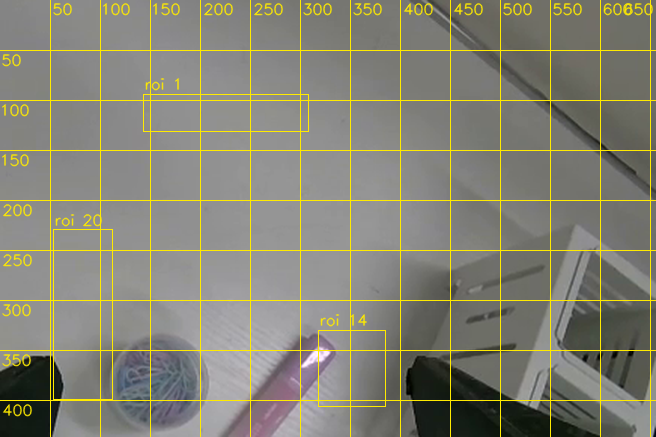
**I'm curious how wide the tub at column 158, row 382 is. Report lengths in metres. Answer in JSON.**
{"answer_m": 0.059}

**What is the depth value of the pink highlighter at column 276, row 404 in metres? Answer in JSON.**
{"answer_m": 0.418}

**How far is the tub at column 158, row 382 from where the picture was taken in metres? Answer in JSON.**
{"answer_m": 0.360}

